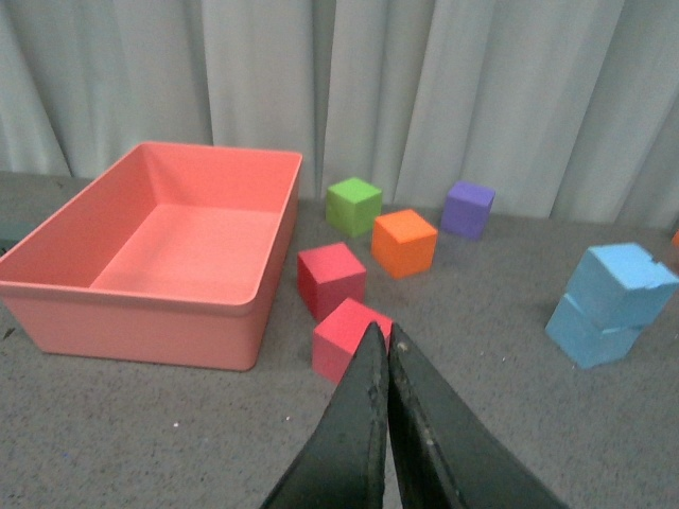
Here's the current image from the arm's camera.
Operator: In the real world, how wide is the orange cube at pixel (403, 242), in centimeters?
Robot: 8.3 cm
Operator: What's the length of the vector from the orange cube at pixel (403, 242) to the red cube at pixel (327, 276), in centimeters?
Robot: 11.8 cm
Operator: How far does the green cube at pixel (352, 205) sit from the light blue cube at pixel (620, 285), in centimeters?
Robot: 33.6 cm
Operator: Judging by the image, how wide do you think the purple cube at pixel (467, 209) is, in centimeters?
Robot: 6.6 cm
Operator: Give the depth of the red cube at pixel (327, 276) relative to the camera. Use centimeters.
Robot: 45.7 cm
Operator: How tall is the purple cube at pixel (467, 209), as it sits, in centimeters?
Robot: 6.3 cm
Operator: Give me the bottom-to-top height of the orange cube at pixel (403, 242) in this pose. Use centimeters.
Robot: 6.1 cm
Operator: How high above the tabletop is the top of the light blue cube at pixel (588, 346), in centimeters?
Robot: 5.3 cm
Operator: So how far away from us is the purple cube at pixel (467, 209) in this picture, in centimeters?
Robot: 62.4 cm
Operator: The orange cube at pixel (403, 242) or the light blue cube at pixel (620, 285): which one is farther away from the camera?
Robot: the orange cube
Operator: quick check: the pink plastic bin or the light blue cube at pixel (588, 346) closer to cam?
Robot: the light blue cube
